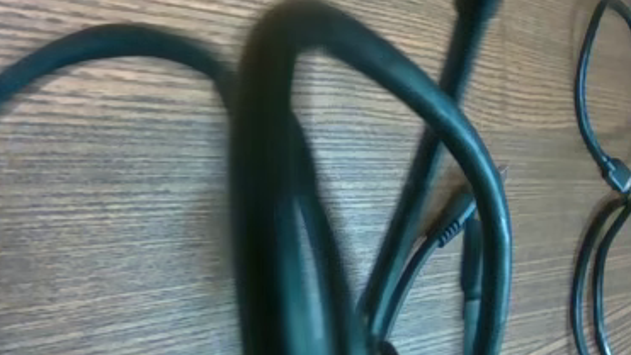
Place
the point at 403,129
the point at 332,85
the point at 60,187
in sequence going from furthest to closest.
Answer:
the point at 403,129 → the point at 332,85 → the point at 60,187

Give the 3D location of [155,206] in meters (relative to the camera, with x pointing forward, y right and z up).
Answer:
(0.165, -0.046, -0.008)

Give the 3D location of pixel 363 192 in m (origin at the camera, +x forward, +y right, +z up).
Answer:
(0.214, 0.019, -0.006)

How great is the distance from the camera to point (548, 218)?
11.65 inches

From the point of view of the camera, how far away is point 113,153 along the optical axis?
6.24 inches

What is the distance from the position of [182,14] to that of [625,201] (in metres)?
0.32

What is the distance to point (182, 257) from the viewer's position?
0.556 feet

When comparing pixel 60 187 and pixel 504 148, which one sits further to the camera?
pixel 504 148

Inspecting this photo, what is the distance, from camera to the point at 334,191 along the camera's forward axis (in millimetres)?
205

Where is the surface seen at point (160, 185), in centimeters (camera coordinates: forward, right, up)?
(16.7, -4.5, -0.3)

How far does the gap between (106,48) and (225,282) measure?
0.08 meters

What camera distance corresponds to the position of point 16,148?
0.474ft

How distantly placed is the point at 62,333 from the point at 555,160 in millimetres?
260

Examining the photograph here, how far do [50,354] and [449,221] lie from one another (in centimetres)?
15.5

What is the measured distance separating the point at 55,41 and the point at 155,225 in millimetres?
57

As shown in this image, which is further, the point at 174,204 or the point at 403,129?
the point at 403,129

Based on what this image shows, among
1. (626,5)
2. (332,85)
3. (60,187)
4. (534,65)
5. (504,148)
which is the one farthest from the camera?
(626,5)

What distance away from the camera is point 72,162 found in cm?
15.2

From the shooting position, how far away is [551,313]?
0.964 feet

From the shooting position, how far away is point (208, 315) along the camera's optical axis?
174 mm

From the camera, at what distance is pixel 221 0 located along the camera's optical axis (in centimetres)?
18.1

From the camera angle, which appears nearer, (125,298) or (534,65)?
(125,298)

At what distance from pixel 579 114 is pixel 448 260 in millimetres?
146
